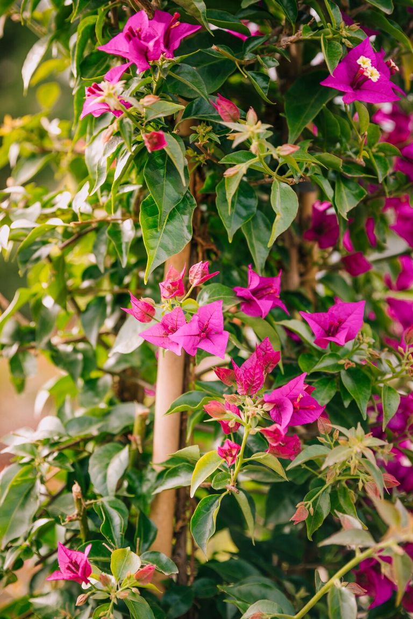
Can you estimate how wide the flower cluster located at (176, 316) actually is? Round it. 0.08 m.
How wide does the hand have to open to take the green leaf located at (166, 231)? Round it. 0.05 m.
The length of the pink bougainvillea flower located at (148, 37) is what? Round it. 0.09 m.
